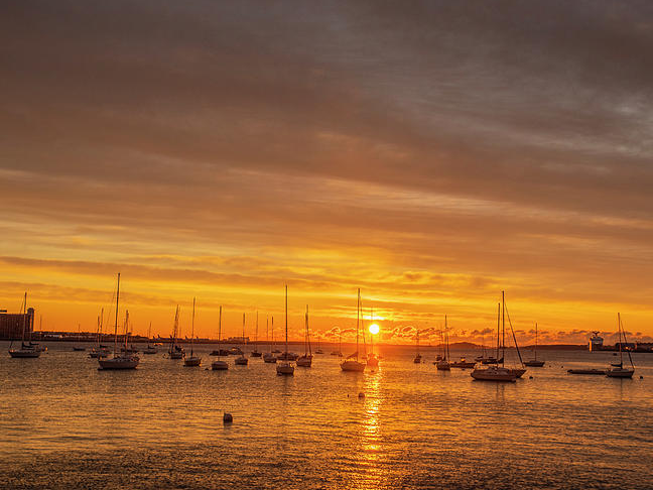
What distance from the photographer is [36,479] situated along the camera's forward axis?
36907mm

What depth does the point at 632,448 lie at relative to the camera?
49.1m

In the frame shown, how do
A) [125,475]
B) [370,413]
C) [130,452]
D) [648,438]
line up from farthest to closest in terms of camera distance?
[370,413] → [648,438] → [130,452] → [125,475]

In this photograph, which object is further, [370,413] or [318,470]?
[370,413]

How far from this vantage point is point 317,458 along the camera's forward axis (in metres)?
44.1

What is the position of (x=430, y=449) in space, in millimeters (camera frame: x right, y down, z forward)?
(8043, 15686, 48051)

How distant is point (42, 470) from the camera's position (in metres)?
39.2

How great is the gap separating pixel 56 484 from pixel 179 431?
66.1ft

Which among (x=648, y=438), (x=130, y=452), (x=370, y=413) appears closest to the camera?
(x=130, y=452)

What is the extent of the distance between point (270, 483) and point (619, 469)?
23.0 m

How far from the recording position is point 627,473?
39.6 meters

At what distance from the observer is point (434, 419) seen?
66.2 m

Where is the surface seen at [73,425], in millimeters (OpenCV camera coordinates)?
(-22486, 16149, 57764)

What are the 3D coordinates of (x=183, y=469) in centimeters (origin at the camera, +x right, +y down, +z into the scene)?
(-883, 1400, 3998)

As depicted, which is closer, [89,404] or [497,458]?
[497,458]

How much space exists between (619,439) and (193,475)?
36.9 metres

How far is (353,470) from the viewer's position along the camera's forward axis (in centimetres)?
4027

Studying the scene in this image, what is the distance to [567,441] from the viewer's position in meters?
52.0

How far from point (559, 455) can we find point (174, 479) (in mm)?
27319

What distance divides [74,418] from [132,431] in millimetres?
10531

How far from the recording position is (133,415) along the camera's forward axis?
215 feet

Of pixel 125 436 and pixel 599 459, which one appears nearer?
pixel 599 459

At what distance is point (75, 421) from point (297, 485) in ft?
107
